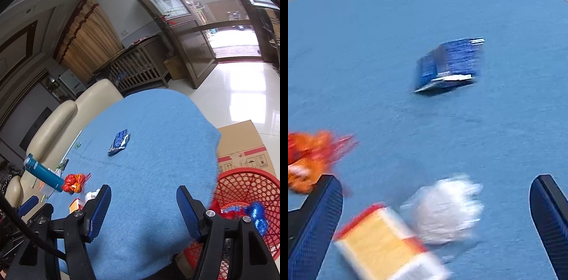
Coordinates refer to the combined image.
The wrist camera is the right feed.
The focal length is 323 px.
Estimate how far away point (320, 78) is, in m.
0.452
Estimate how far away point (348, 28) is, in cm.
55.2
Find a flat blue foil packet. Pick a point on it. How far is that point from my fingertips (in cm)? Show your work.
Where the fingertips would meet: at (433, 180), depth ≈ 13.1 cm
Flat blue foil packet: at (448, 67), depth ≈ 39.3 cm
Forward = object depth - fingertip depth = 39.3 - 13.1 = 26.2 cm
Right of the fingertips ≈ 1.8 cm
Down from the fingertips ≈ -7.0 cm
Total distance = sqrt(forward^2 + right^2 + down^2) = sqrt(26.2^2 + 1.8^2 + (-7.0)^2) = 27.2 cm
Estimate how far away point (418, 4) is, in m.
0.579
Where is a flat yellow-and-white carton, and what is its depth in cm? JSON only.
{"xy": [393, 261], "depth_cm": 20.2}
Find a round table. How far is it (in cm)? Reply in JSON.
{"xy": [539, 62], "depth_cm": 41.2}
